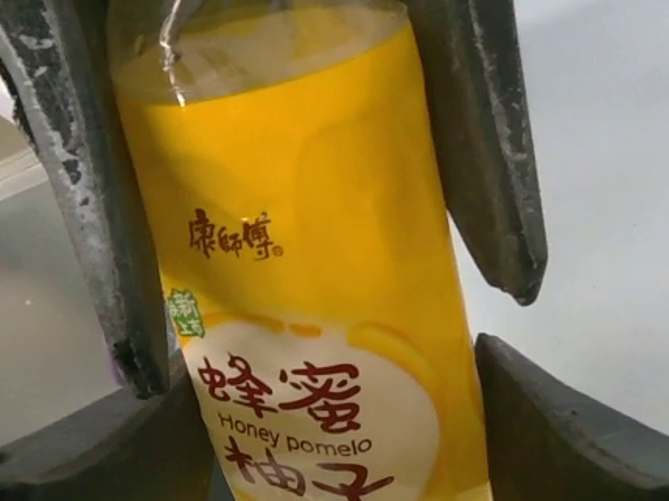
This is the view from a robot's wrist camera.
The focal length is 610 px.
Operator: Using depth, how far is the point at <574, 83> from the yellow bottle at <316, 305>, in inches?
Robot: 19.4
Operator: Tell me how far into the scene the yellow bottle at <316, 305> sits, measured from the camera. Give it in inches.
Robot: 3.8
Operator: closer one? the point at <574, 83> / the point at <17, 2>
Robot: point at <17, 2>
Operator: Depth of the point at <14, 80> from the viewer, in inches?
Robot: 3.1
